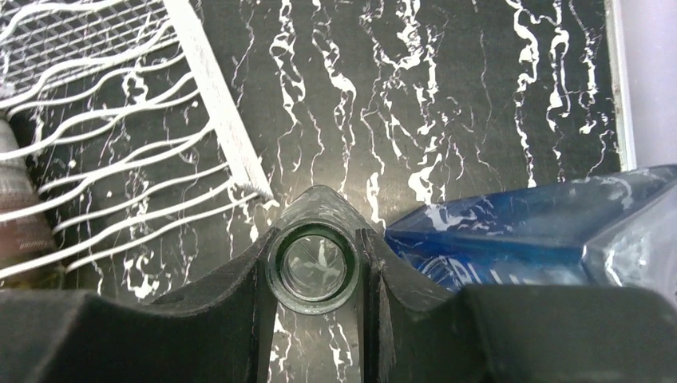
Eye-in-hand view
Question: Work out how far the spot at pixel column 533, row 38 is from the camera's viewpoint.
Answer: I'd say 0.397 metres.

Question: Who is nearer to the camera, the spot at pixel column 373, row 266 or the spot at pixel column 484, row 60?
Answer: The spot at pixel column 373, row 266, it seems.

Question: How far into the scene is the spot at pixel column 353, row 48, counting from the camera?
Answer: About 0.381 metres from the camera.

Question: If I'm looking through this camera, how far away is the spot at pixel column 593, row 101?
Answer: 0.397 metres.

Question: Depth check: which is nearer the camera, the spot at pixel column 404, row 366 or the spot at pixel column 28, row 245?
Answer: It looks like the spot at pixel column 404, row 366 is nearer.

Question: The spot at pixel column 593, row 101 is how far from the spot at pixel column 533, row 38?
Answer: Around 0.101 metres.

